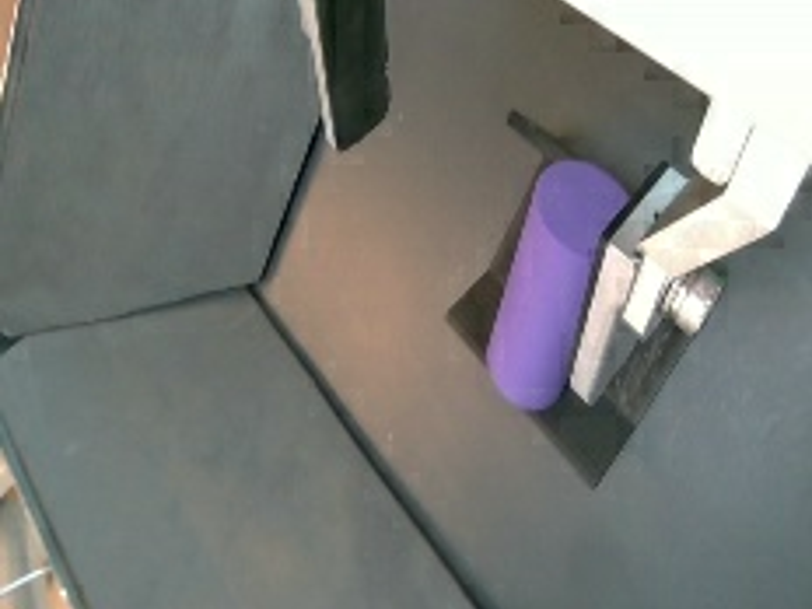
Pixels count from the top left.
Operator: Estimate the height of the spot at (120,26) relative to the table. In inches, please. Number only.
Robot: 4.1
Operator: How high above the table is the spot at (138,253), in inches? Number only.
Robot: 2.7
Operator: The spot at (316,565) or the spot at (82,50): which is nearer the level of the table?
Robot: spot at (316,565)
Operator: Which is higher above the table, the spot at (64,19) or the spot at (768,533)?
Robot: spot at (64,19)
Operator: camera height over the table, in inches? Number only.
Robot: 13.4
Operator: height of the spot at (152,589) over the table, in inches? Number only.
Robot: 4.7
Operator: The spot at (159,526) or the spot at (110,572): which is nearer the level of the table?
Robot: spot at (159,526)
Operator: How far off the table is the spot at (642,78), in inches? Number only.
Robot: 0.0
